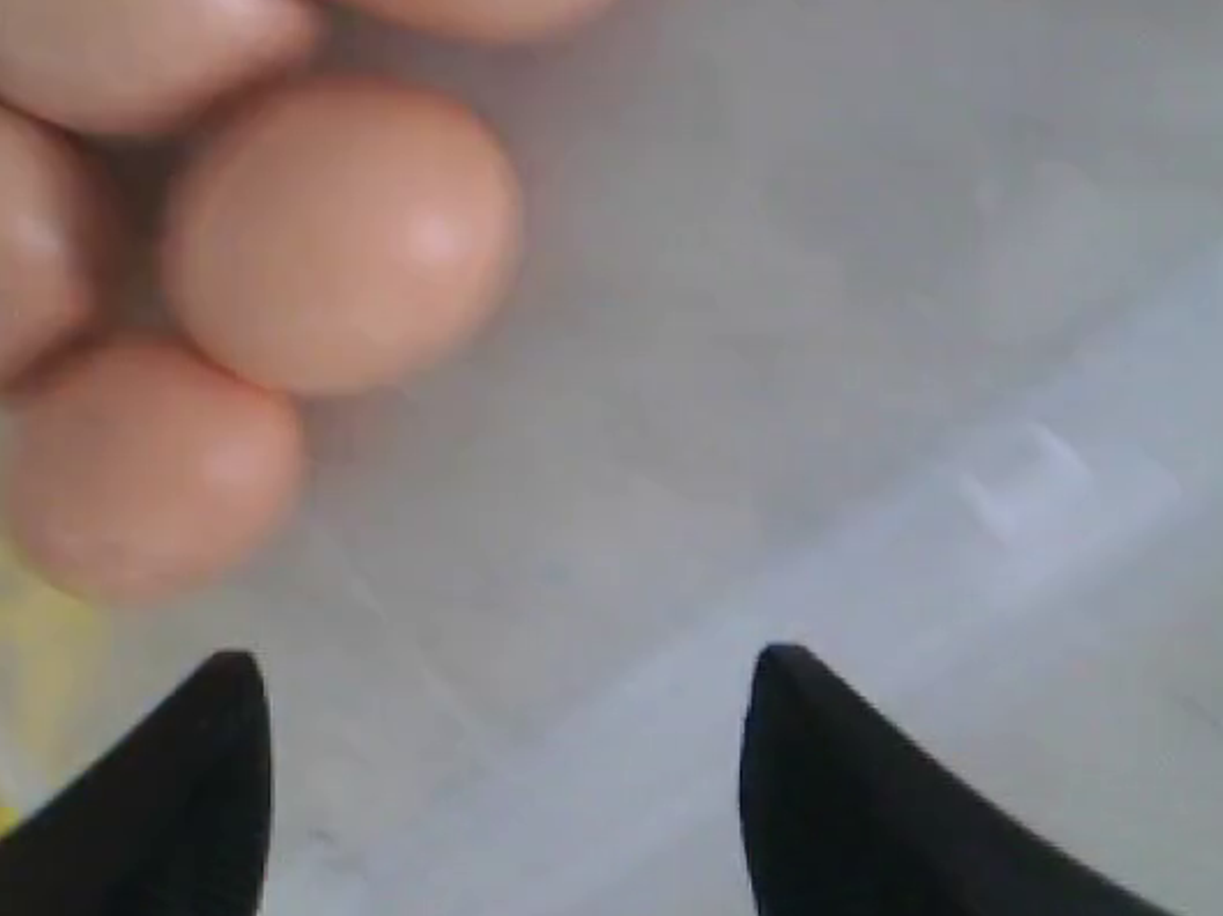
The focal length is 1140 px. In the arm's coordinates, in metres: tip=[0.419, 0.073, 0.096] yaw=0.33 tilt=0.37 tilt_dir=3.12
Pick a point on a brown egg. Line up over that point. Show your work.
Brown egg: pixel (341, 244)
Where the gripper would land: (672, 495)
Error right in the image ≈ -0.045 m
Error up in the image ≈ 0.046 m
Image right, in the arm's axes = (cos(yaw), sin(yaw)) = (cos(0.33), sin(0.33)) = (0.946, 0.324)
Image up, in the arm's axes = (-sin(yaw), cos(yaw)) = (-0.324, 0.946)
Move = error right × image right + error up × image up = -0.045 × (0.946, 0.324) + 0.046 × (-0.324, 0.946) = (-0.057, 0.029) m
Target = tip + move = (0.419, 0.073) + (-0.057, 0.029) = (0.362, 0.102) m
Distance to move = √((-0.057)² + 0.029²) = 0.064 m
Lined up to begin with (within 0.02 m)? 0.064 ≥ 0.02, so no
